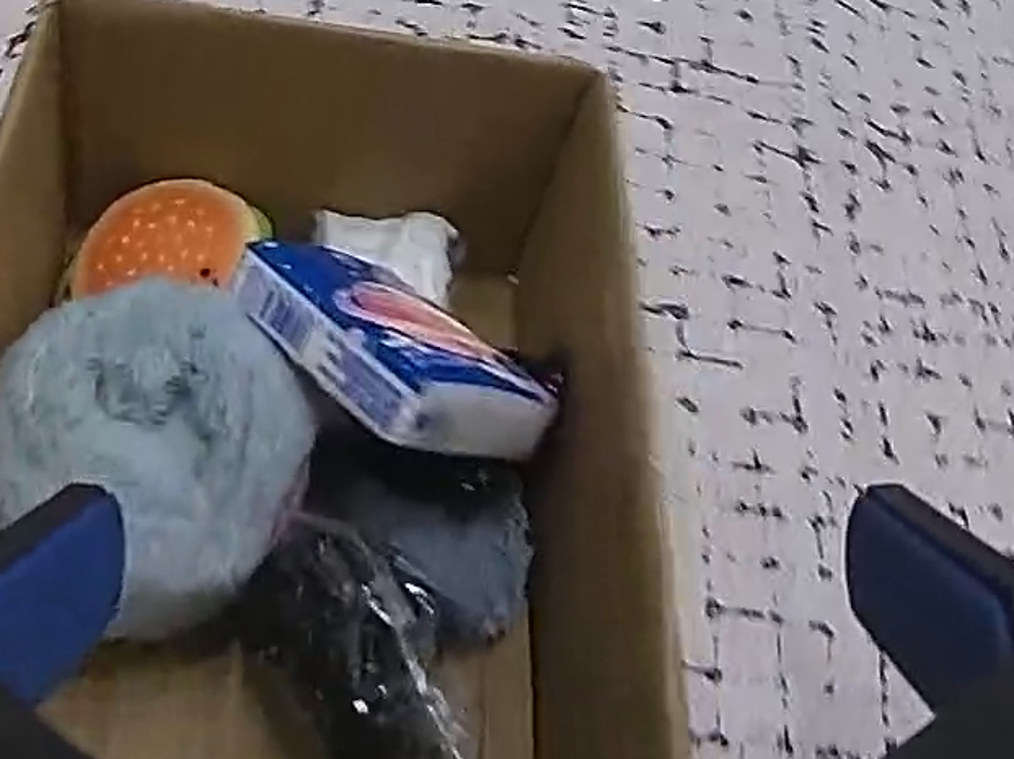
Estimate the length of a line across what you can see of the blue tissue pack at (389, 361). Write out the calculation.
True span ≈ 8.4 cm
Edges: (240, 265), (534, 454)
Apparent span = √((534 − 240)² + (454 − 265)²) = 350 px
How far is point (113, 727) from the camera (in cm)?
26.0
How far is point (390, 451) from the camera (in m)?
0.301
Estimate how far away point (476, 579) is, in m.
0.294
